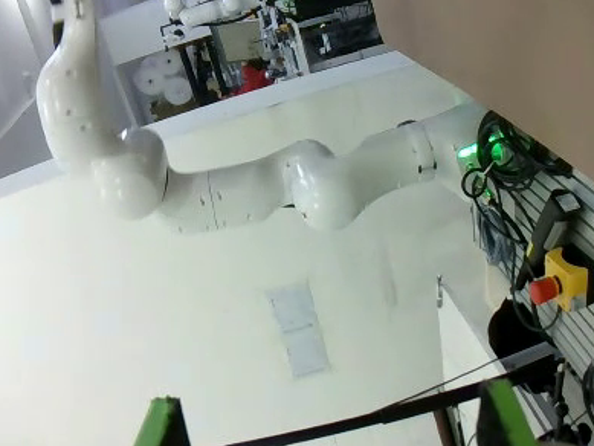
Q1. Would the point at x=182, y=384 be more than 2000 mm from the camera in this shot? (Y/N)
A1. Y

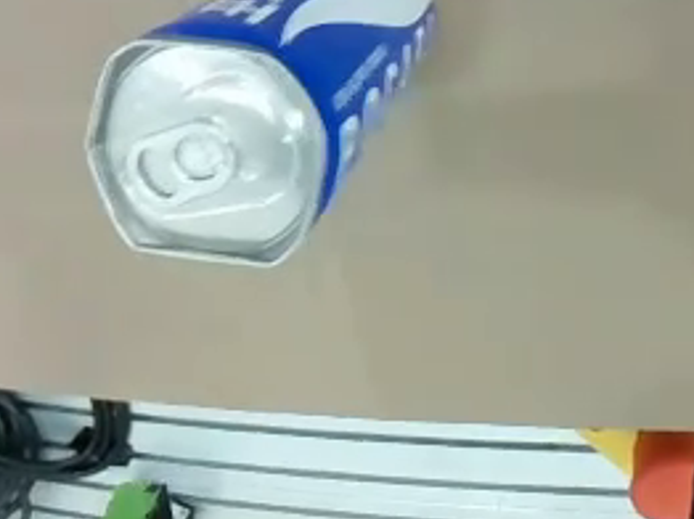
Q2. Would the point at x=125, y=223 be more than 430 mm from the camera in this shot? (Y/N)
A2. N

